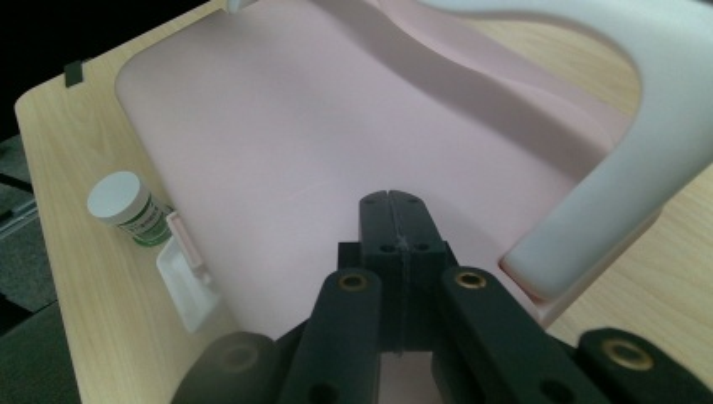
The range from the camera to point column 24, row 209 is 121.8 centimeters.
